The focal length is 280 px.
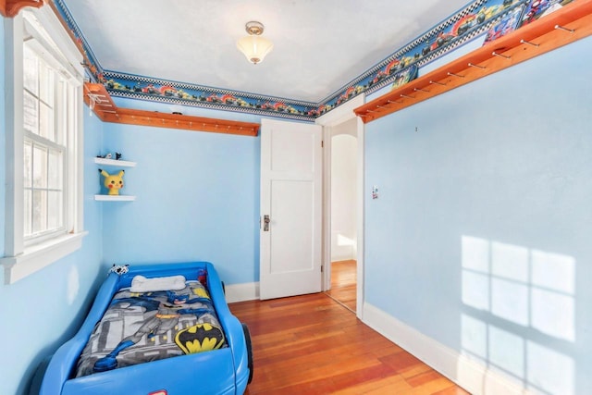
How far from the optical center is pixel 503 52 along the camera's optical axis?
1581 mm

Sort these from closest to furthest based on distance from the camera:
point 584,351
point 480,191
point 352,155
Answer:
1. point 584,351
2. point 480,191
3. point 352,155

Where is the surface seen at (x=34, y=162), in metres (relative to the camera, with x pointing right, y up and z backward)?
(-1.36, 0.18, -1.44)

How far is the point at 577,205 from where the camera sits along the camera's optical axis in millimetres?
1340

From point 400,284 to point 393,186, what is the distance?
2.81 ft

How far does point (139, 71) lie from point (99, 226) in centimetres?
160

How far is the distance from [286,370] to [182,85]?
3002mm

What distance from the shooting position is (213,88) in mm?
3234

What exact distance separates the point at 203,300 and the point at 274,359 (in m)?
0.75

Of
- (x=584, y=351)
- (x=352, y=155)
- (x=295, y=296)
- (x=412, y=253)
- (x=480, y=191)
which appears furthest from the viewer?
(x=352, y=155)

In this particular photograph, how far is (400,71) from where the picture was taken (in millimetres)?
2418

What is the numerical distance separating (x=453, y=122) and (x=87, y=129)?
9.15 ft

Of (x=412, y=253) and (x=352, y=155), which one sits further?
(x=352, y=155)

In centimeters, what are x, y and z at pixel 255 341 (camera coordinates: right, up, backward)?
(-35, -126, -242)

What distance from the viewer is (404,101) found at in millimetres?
2322

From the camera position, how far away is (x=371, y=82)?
9.10 ft

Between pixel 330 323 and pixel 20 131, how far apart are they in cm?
270

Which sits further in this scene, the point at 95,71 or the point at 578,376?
the point at 95,71

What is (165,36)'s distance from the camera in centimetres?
217

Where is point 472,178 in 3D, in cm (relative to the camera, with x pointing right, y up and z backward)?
(116, 13, -182)

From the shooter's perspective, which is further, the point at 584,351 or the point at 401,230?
the point at 401,230

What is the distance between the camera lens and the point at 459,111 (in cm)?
189

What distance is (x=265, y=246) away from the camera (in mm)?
3350
